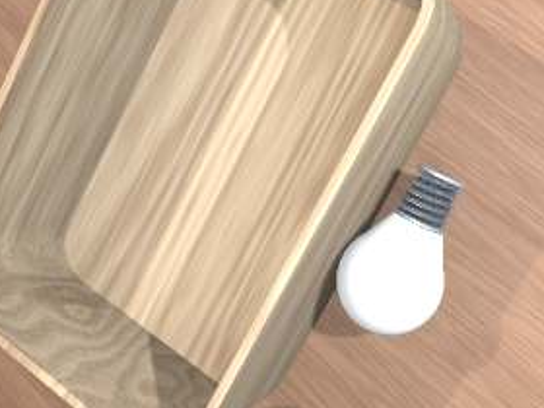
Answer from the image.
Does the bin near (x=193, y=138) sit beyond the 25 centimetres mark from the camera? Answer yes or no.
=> Yes.
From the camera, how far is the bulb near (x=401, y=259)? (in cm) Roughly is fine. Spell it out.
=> Twenty-seven centimetres.
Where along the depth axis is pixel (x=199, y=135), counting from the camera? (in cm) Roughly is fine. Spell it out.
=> Thirty-six centimetres.
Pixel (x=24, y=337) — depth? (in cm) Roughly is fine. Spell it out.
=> Thirty-two centimetres.
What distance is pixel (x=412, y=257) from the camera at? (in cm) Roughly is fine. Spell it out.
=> Twenty-seven centimetres.
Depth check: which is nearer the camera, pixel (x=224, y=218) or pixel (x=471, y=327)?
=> Pixel (x=471, y=327).
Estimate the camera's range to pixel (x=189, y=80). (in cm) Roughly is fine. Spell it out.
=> Thirty-seven centimetres.
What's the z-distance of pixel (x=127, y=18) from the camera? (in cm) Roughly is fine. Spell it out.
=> Thirty-four centimetres.
